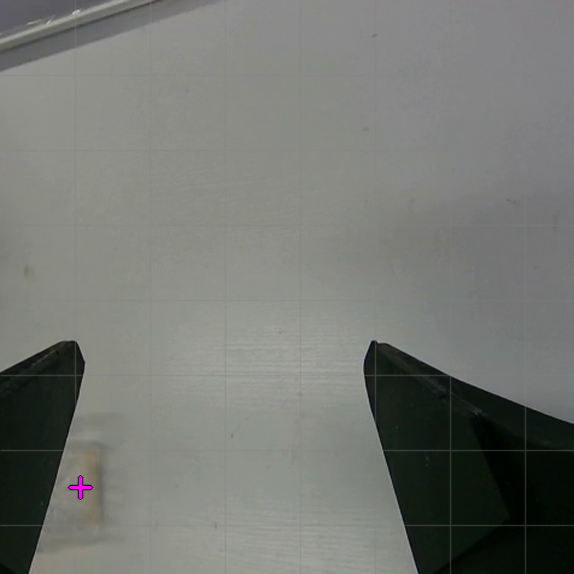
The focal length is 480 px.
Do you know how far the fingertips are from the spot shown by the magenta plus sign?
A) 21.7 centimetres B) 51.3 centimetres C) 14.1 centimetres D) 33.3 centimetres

D

